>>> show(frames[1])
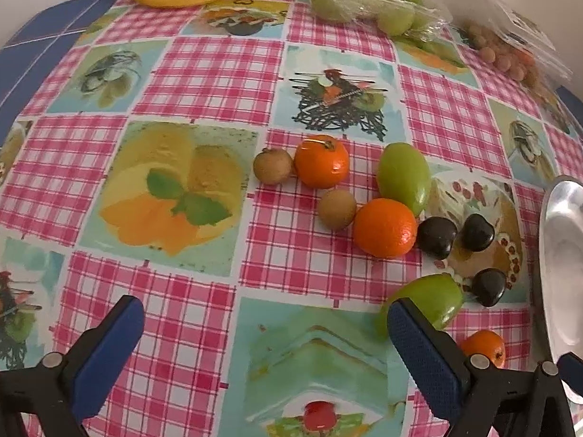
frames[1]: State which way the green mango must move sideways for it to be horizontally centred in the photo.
left
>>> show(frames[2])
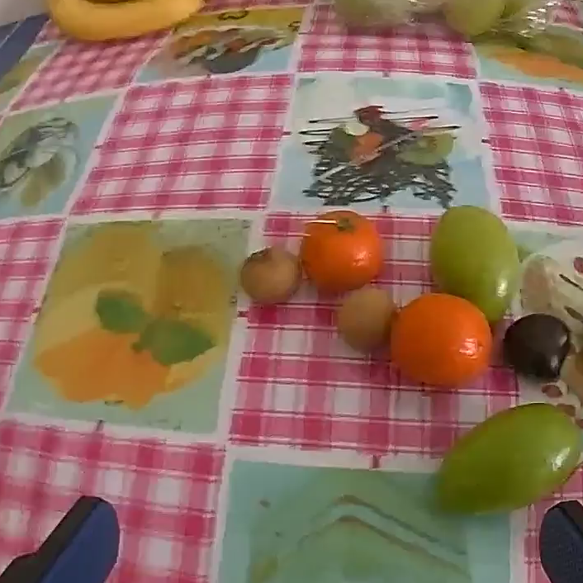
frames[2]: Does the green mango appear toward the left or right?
right
